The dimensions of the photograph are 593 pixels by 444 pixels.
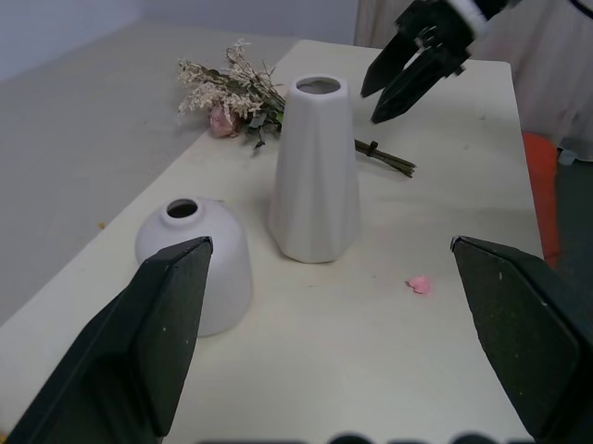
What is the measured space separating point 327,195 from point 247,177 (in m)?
0.14

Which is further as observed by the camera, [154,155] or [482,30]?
[154,155]

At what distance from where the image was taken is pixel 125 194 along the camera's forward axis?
0.36m

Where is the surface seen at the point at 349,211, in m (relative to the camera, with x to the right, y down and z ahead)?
(0.041, -0.010, 0.283)

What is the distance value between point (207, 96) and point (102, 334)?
39.3 cm

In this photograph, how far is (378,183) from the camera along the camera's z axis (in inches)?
14.57

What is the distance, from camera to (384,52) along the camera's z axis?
0.35 m

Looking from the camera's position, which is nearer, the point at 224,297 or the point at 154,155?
the point at 224,297

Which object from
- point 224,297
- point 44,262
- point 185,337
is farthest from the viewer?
point 44,262

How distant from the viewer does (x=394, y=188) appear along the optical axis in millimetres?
366

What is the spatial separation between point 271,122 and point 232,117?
0.149 feet

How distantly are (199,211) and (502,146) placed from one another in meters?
0.37

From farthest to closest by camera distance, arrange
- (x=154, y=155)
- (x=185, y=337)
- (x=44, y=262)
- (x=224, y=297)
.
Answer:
(x=154, y=155)
(x=44, y=262)
(x=224, y=297)
(x=185, y=337)

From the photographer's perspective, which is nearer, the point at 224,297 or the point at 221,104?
the point at 224,297

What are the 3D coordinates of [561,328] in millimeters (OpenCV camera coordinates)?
(44, 18, 60)

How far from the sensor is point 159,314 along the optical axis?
6.7cm

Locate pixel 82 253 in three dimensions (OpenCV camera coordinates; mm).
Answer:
(-178, 25, 303)

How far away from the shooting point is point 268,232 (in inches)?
12.49

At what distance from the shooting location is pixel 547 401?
64 mm

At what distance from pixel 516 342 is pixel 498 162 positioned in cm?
38.2

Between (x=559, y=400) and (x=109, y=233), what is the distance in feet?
1.08

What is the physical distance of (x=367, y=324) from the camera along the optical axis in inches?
10.11

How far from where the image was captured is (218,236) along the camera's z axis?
8.63 inches
